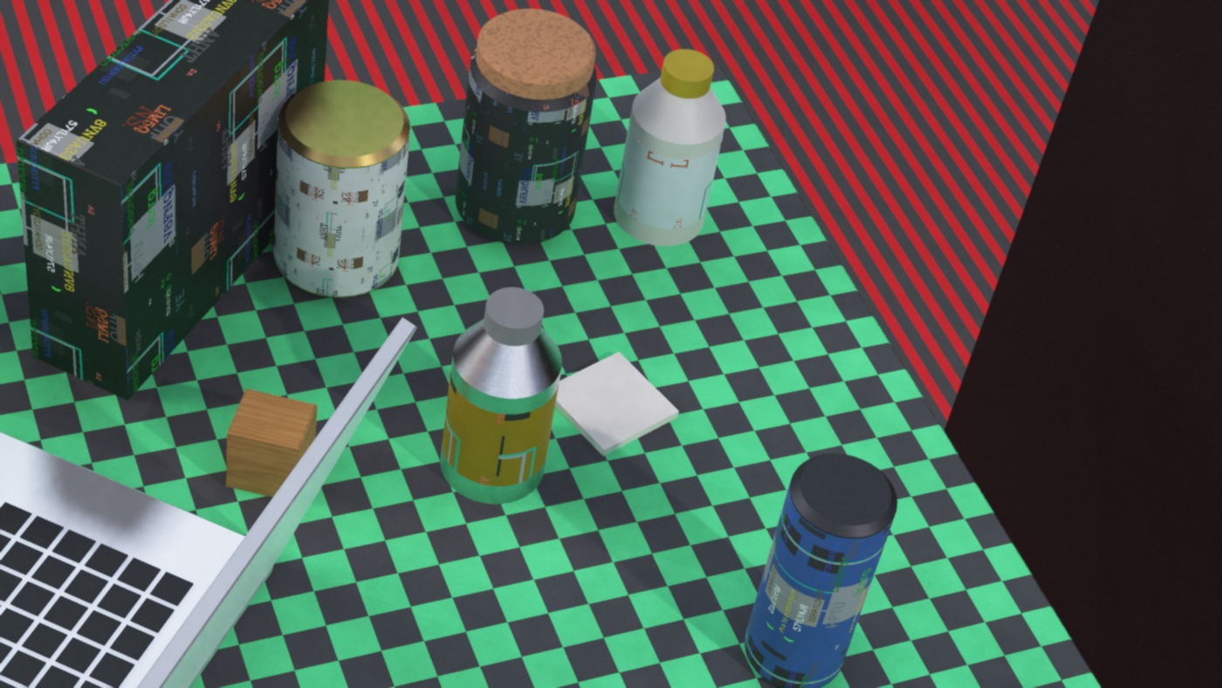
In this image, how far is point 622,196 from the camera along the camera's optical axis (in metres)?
1.368

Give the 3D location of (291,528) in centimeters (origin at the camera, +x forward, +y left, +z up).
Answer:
(107.9, 15.5, -8.9)

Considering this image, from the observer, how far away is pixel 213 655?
112.0cm

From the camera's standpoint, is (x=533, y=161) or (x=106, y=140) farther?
(x=533, y=161)

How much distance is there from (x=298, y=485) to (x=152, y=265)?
299 millimetres

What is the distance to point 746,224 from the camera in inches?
55.11

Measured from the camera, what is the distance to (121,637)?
1.107 m

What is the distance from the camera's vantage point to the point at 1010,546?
1243 millimetres

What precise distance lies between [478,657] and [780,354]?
0.957 feet

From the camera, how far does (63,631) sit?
43.54 inches

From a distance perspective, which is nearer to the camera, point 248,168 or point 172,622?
point 172,622

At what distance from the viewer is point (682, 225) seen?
4.483 feet

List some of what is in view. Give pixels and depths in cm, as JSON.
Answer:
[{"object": "can", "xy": [339, 188], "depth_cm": 124.1}, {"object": "bottle", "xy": [501, 401], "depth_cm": 115.6}]

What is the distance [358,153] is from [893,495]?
0.363 metres

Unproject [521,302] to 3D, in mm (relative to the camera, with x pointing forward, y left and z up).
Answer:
(1150, 46, 21)

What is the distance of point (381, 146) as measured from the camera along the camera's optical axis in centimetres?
124.0

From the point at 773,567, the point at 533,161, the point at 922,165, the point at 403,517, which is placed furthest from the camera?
the point at 922,165

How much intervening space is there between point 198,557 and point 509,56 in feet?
1.115
